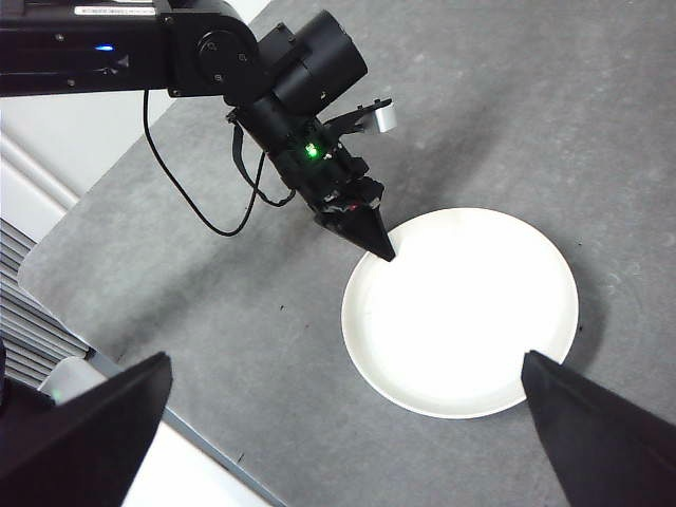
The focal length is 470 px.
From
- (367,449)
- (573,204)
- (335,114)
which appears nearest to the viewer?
(367,449)

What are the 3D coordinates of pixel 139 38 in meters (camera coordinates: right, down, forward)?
(-0.132, -0.137, 0.307)

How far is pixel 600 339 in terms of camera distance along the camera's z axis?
0.398 m

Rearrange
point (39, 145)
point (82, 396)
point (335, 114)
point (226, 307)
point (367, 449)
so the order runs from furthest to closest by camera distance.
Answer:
1. point (39, 145)
2. point (335, 114)
3. point (226, 307)
4. point (367, 449)
5. point (82, 396)

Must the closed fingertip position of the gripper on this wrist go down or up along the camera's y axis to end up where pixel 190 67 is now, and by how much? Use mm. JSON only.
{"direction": "up", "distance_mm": 159}

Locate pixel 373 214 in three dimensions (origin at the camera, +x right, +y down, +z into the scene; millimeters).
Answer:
(26, -36, 454)

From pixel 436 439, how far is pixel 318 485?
0.360 ft

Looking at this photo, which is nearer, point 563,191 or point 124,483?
point 124,483

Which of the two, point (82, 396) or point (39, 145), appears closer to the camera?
point (82, 396)

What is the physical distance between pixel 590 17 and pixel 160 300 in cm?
65.1

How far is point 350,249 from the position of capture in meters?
0.535

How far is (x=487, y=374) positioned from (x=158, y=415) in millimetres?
340

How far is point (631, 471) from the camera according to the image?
8.2 cm

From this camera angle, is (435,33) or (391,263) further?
(435,33)

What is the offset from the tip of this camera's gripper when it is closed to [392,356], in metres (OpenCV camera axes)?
(0.042, 0.067, 0.318)

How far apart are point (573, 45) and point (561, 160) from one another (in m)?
0.185

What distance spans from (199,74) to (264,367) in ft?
0.955

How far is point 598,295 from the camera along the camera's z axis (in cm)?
41.8

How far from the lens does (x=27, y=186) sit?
4.251ft

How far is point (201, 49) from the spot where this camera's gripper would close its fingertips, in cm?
28.2

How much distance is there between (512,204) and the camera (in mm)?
496

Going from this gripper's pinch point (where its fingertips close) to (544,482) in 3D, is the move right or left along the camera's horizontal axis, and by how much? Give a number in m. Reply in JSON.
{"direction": "right", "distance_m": 0.147}

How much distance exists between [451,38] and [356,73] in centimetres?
37.1

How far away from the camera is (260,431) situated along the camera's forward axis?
0.457 m

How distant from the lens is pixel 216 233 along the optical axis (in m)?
0.629

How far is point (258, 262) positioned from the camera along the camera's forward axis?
57.5 centimetres

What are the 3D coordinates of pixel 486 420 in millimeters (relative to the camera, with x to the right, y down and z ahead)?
(115, 139, 394)
